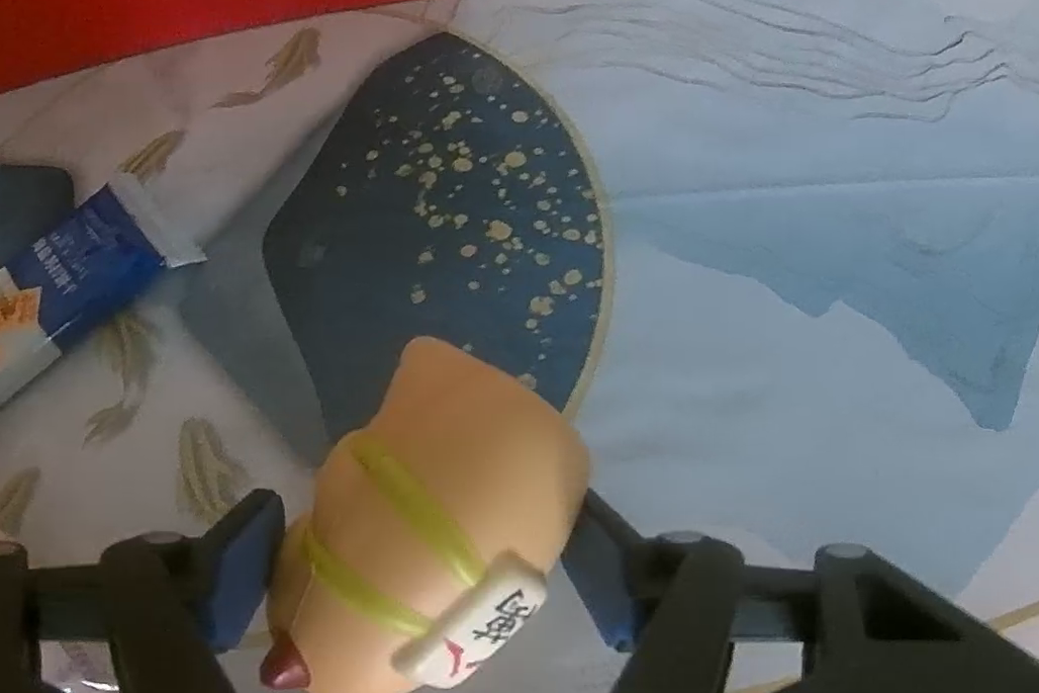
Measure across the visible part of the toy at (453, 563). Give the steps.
Actual size ≈ 4.0 cm
Opposite edges: (315, 491), (537, 608)
Apparent size = √((537 - 315)² + (608 - 491)²) = 251 px
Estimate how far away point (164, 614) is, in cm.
7.2
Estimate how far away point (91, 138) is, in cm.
26.2
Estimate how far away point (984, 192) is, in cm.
20.6
